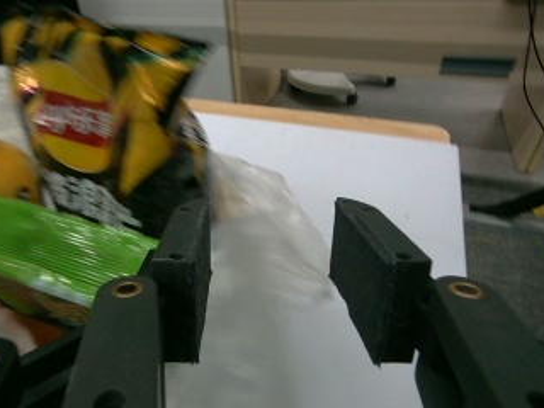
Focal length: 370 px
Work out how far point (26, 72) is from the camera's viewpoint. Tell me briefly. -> Estimated at 0.6 feet.
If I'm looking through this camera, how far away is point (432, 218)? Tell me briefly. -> 1.1 feet from the camera.
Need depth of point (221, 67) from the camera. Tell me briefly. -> Close to 5.2 feet.
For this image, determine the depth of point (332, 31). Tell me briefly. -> Depth: 4.6 feet.
